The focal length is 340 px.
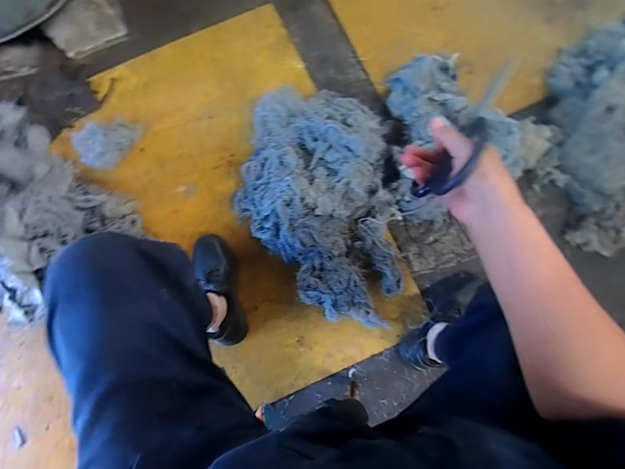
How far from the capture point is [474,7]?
999 mm

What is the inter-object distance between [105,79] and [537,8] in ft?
4.178

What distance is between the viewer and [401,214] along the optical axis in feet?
2.756

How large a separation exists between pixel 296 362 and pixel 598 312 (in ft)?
2.050

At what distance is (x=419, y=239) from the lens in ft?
2.734

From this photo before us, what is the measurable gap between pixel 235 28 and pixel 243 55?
11.1cm

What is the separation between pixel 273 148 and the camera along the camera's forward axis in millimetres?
850

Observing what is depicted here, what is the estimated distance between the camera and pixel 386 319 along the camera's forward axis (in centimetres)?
80.9

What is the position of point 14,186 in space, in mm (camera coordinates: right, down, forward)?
(-339, -54, 387)

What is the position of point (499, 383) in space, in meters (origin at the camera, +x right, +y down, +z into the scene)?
(0.193, 0.153, 0.351)

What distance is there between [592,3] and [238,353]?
1.453m

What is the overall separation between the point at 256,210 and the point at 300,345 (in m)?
0.341

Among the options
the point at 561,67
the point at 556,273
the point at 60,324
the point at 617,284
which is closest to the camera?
the point at 556,273

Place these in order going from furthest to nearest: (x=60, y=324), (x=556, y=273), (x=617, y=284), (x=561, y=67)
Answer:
(x=561, y=67) → (x=617, y=284) → (x=60, y=324) → (x=556, y=273)

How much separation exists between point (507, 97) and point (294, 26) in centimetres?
63.9

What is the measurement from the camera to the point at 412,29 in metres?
0.978

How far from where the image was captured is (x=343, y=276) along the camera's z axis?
0.781 meters

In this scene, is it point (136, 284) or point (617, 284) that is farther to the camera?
point (617, 284)

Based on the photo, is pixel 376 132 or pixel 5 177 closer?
pixel 5 177

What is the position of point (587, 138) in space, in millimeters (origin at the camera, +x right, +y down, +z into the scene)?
(656, -228, 810)

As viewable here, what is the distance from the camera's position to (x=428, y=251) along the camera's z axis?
0.829 meters

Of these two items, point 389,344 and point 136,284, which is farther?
point 389,344

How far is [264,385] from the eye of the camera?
0.792 m
